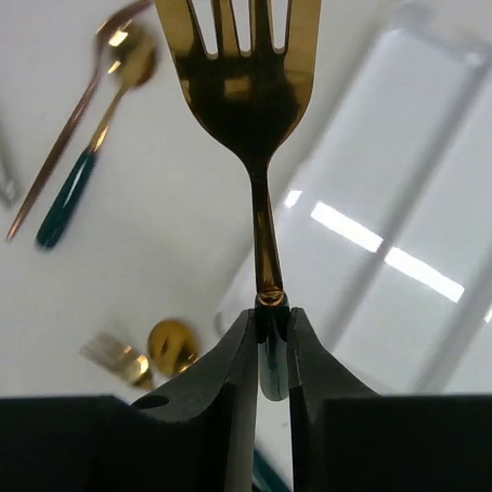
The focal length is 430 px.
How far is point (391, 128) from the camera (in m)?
0.319
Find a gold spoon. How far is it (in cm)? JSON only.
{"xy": [132, 46], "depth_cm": 32.1}
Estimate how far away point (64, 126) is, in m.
0.329
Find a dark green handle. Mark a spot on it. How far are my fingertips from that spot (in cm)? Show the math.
Where the fingertips would meet: at (275, 318), depth ≈ 14.9 cm
Dark green handle: at (57, 217), depth ≈ 32.3 cm
Ahead = object depth - fingertip depth = 32.3 - 14.9 = 17.4 cm
Right of the fingertips ≈ -17.1 cm
Down from the fingertips ≈ -5.4 cm
Distance = √(ahead² + right² + down²) = √(17.4² + (-17.1)² + (-5.4)²) = 25.0 cm
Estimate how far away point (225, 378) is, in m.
0.087
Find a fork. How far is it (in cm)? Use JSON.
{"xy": [248, 96], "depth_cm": 11.7}
